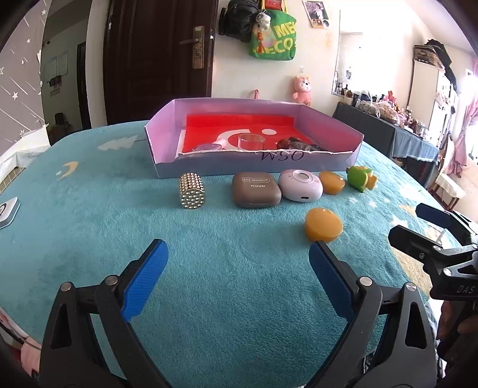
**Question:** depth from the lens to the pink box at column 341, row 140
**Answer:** 293 mm

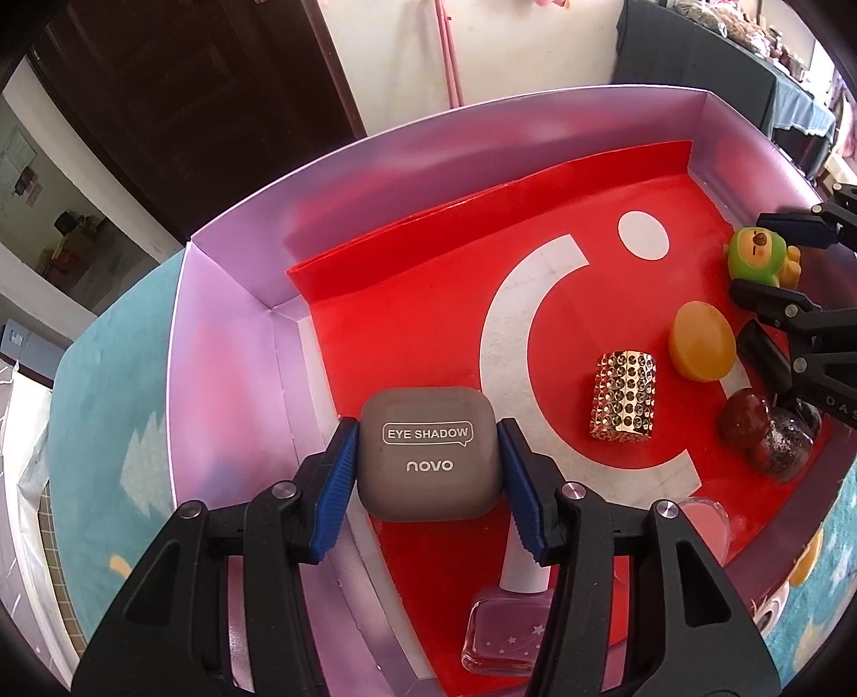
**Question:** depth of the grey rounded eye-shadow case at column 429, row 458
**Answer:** 99 mm

